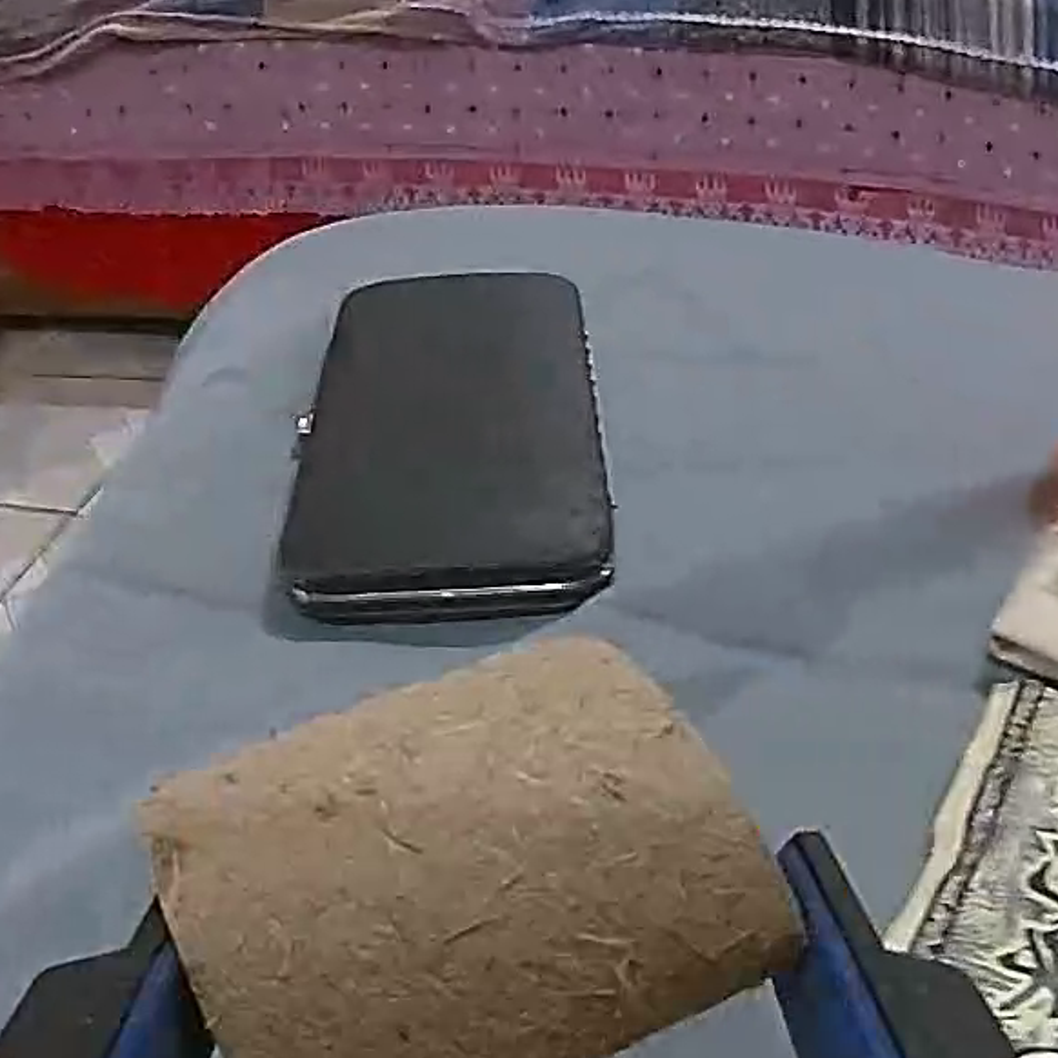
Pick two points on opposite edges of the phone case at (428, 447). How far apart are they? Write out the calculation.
True size ≈ 8.1 cm
Endpoints: (298, 452), (601, 441)
Size in the image = √((601 - 298)² + (452 - 441)²) = 303 px
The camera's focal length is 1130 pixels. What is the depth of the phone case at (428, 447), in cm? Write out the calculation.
Depth = focal length · true size / size in the image = 1130 · 8.1 / 303 = 30.2 cm
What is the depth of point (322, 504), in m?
0.281
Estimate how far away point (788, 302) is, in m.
0.377
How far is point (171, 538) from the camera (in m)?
0.295
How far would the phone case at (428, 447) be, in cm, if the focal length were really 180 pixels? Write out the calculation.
Depth = focal length · true size / size in the image = 180 · 8.1 / 303 = 4.8 cm
